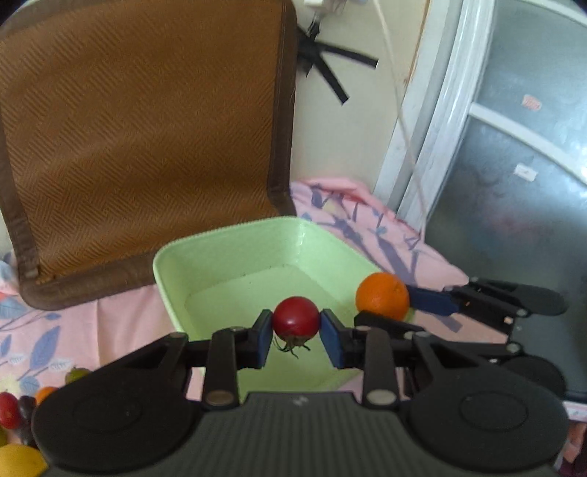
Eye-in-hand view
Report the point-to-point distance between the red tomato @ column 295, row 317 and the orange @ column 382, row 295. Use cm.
I'd say 7.6cm.
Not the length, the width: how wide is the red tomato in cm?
It's about 2.6cm across.
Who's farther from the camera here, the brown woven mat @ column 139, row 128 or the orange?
Probably the brown woven mat.
